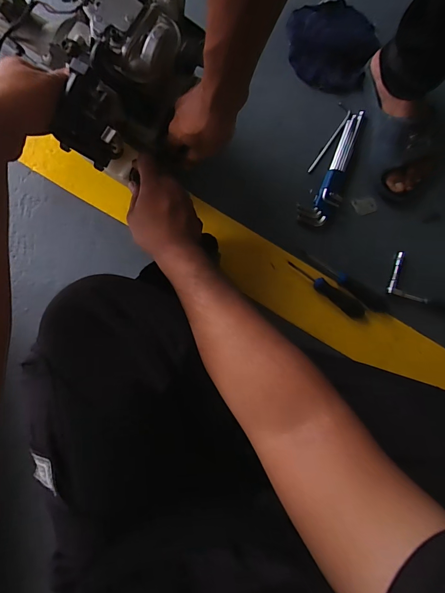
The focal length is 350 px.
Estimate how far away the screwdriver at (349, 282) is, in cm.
59.4
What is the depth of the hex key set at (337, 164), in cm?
58.5
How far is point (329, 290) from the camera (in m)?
0.573
